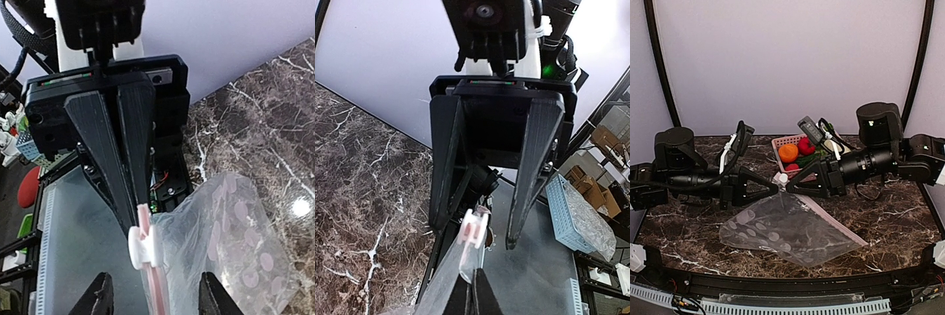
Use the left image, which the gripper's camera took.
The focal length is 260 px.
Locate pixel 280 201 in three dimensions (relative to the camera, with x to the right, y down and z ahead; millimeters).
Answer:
(212, 76, 410)

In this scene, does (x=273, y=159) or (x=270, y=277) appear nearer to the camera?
(x=270, y=277)

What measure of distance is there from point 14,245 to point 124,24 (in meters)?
0.859

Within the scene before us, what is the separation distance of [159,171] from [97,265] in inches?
10.19

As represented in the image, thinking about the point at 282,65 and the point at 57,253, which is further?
the point at 57,253

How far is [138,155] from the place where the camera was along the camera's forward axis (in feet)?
0.386

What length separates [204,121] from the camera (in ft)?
2.080

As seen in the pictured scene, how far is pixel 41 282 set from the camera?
610 millimetres

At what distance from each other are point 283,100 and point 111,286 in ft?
1.841

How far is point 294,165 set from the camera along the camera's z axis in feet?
1.417

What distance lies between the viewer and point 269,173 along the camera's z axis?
0.454m

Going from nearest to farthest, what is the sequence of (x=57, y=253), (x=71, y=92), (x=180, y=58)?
(x=71, y=92) < (x=180, y=58) < (x=57, y=253)

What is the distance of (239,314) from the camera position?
64 mm

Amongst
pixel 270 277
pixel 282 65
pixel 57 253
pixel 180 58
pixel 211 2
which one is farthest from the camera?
pixel 57 253

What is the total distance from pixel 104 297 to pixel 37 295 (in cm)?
68.0

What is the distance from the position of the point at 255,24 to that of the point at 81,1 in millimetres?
655

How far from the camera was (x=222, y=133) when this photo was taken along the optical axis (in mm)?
576

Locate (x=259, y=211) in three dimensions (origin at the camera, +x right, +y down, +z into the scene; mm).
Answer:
(177, 95, 421)

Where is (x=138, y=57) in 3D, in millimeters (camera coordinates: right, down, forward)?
(-11, -61, 150)

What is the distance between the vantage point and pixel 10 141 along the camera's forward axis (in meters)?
1.121

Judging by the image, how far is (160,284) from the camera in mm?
95

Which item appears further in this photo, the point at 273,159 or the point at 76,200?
the point at 76,200

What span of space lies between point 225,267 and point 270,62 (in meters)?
0.532
